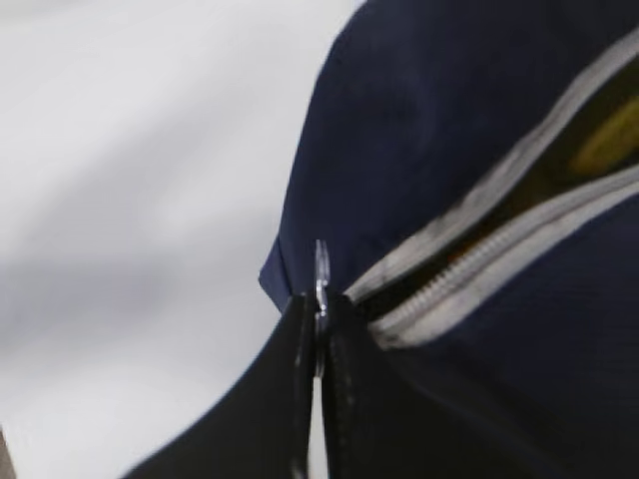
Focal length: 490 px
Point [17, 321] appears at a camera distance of 300 millimetres.
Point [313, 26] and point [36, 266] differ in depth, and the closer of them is point [36, 266].
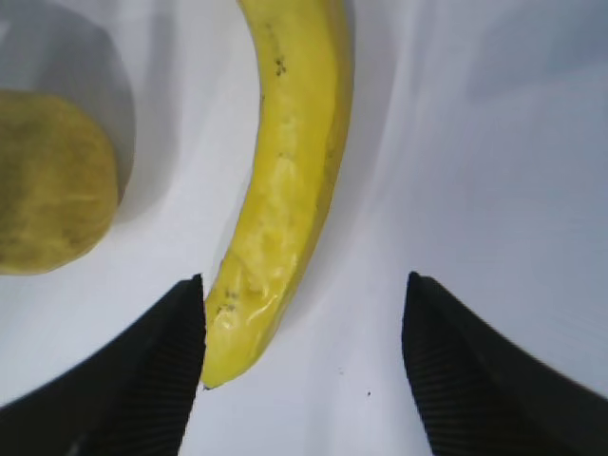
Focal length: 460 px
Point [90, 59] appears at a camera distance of 213 millimetres.
